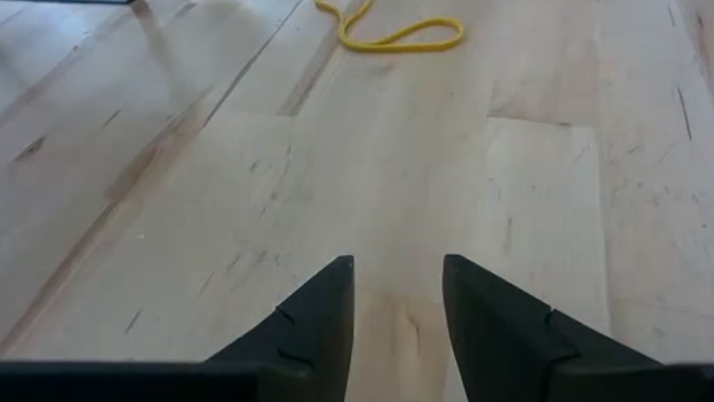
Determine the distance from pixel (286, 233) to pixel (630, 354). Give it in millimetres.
117 mm
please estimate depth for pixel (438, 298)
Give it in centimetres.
13.2 cm
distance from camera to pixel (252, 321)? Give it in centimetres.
13.7 cm
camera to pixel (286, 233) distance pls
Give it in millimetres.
158 mm
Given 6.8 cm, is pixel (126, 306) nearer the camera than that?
no
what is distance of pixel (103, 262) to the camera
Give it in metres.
0.160 m
